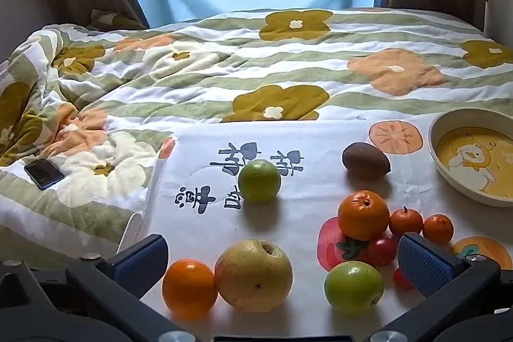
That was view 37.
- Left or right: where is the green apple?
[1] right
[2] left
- [1] right
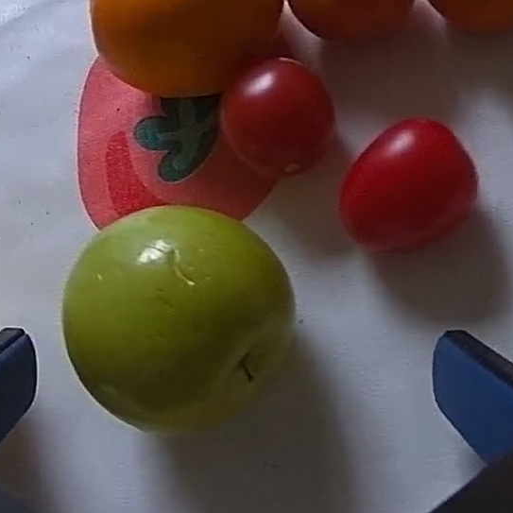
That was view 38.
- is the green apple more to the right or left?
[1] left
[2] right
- [1] left
